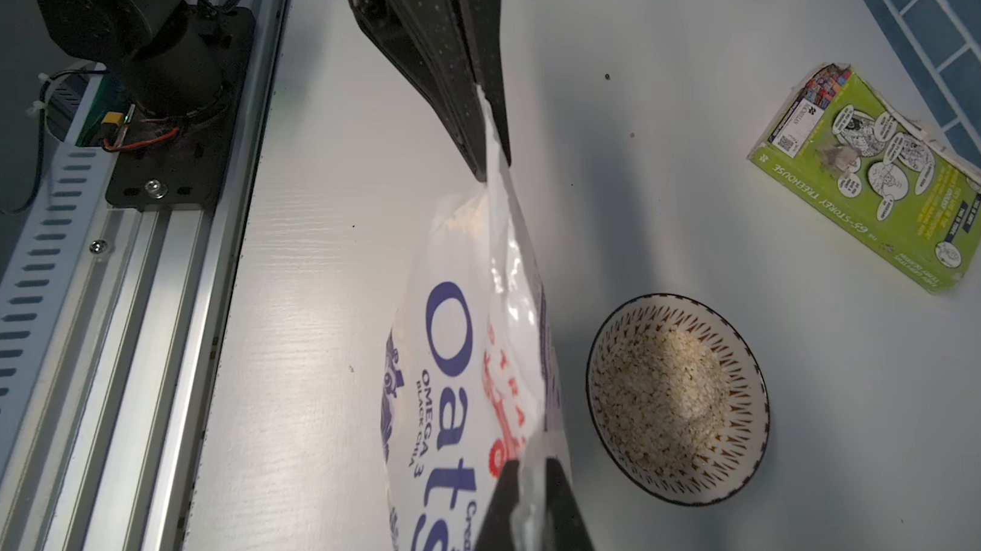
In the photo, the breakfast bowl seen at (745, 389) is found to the right of the gripper.
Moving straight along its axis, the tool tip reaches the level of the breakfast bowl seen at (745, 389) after 141 mm.
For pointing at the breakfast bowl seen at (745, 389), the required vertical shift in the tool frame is down.
